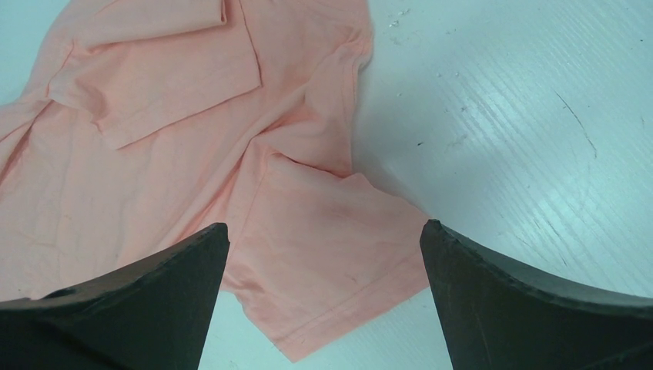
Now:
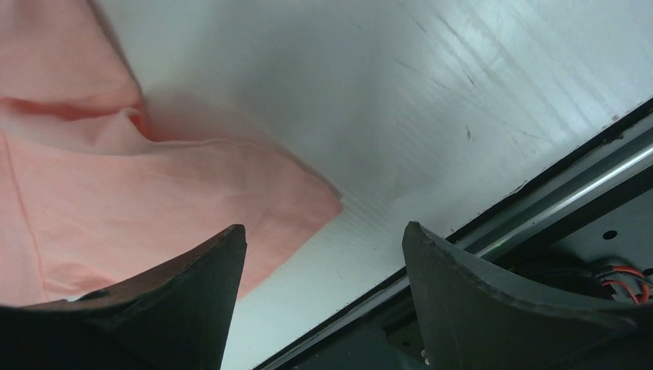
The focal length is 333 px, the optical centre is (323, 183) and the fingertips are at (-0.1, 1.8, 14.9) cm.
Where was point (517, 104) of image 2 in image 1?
[592, 282]
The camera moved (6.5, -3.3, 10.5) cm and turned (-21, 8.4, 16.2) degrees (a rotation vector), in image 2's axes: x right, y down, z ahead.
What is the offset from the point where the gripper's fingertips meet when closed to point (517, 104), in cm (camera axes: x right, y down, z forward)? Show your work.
Match in image 1: (592, 282)
Lens distortion: small, but the point shifts too little to triangulate reliably
Depth ≈ 13.7 cm
Right of the camera = (x − centre x) × depth ÷ focal length = (517 − 323) × 13.7 ÷ 333 = 8.0 cm
Down from the camera = (y − centre y) × depth ÷ focal length = (104 − 183) × 13.7 ÷ 333 = -3.3 cm
From the fingertips = (right, down, depth) − fingertips = (8.0, -3.3, 13.7) − (-0.1, 1.8, 14.9) = (8.1, -5.1, -1.2) cm
If I closed now, would that point be between the fingertips? no
